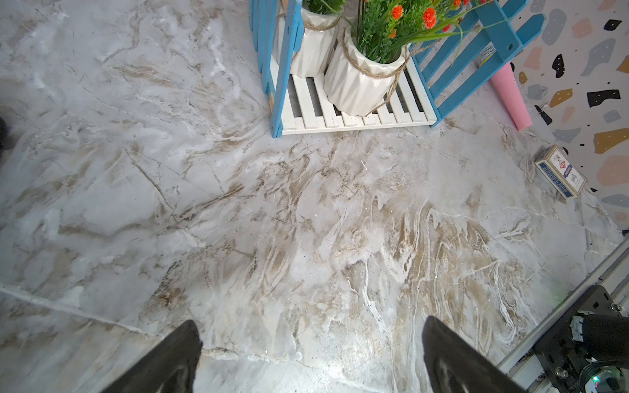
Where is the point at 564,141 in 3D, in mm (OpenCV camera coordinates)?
(579, -118, 527)

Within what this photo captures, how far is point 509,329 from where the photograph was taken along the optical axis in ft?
1.031

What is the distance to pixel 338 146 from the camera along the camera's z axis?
1.089 ft

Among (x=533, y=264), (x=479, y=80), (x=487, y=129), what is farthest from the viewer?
(x=487, y=129)

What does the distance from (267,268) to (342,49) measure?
267mm

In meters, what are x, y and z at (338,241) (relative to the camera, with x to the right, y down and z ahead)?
(0.030, 0.055, 0.285)

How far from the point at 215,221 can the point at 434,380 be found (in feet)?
0.774

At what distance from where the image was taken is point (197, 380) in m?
0.203

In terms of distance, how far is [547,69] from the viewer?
0.521 metres

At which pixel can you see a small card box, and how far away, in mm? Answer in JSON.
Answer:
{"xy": [559, 172], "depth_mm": 430}

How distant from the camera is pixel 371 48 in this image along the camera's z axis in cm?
26.6

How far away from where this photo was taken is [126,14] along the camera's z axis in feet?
1.001

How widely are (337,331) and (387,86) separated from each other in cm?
28.6

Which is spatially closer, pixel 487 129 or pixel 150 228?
pixel 150 228

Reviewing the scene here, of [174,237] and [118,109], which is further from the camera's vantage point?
[118,109]

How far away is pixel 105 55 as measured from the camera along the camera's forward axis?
0.280 meters

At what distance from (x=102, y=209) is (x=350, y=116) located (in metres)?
0.314

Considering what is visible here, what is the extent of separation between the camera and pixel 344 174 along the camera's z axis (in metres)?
0.320
